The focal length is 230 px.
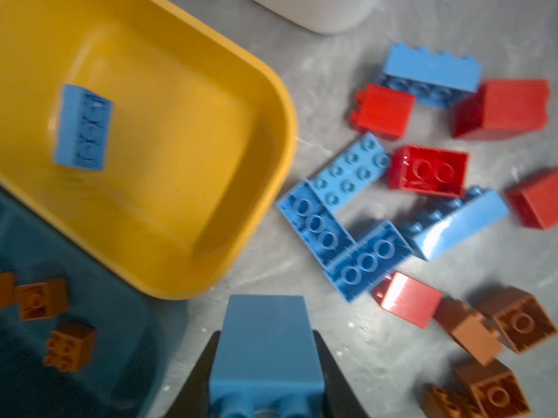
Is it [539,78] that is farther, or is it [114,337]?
[114,337]

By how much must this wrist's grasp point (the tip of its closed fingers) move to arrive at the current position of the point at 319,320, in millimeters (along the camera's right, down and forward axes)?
(39, 44, 119)

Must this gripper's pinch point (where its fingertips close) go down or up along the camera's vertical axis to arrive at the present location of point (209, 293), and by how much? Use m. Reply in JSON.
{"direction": "down", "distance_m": 0.026}

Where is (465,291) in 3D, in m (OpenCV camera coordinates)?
(0.158, 0.066, 0.202)

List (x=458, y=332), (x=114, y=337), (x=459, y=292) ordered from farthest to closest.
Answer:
1. (x=114, y=337)
2. (x=459, y=292)
3. (x=458, y=332)

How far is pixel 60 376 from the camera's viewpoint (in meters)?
0.229

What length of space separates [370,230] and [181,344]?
0.658 ft

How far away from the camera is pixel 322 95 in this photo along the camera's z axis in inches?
8.24

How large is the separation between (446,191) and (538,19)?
0.493ft

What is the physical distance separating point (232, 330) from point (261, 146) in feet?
0.526

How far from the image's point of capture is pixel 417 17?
20.2cm

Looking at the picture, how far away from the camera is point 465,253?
0.663 feet

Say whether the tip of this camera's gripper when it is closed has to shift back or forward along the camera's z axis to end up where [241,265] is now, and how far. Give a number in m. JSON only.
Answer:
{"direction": "forward", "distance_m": 0.124}

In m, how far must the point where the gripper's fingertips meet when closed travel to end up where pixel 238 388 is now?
0.034

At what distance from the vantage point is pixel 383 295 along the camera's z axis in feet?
0.639

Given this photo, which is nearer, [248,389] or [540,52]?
[248,389]

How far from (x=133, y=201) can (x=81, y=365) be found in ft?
0.521

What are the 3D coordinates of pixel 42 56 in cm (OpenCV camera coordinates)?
(-21.3, -12.9, 20.3)

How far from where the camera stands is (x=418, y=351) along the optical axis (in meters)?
0.206

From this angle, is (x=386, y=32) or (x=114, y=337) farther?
(x=114, y=337)

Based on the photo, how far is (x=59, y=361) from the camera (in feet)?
0.703

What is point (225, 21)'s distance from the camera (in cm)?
21.4

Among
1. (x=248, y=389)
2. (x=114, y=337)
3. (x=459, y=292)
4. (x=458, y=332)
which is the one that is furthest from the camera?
(x=114, y=337)

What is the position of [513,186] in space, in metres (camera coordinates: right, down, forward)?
(0.192, -0.017, 0.198)

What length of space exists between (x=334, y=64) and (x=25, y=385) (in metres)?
0.397

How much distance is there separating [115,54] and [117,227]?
0.158 m

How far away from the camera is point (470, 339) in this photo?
17.5 cm
